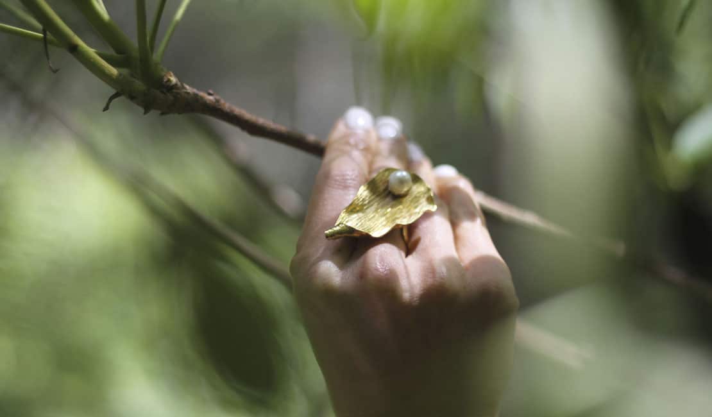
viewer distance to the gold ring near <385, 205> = 9.4 in.
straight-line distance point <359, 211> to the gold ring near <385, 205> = 0.4 in.
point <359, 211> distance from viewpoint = 9.2 in.
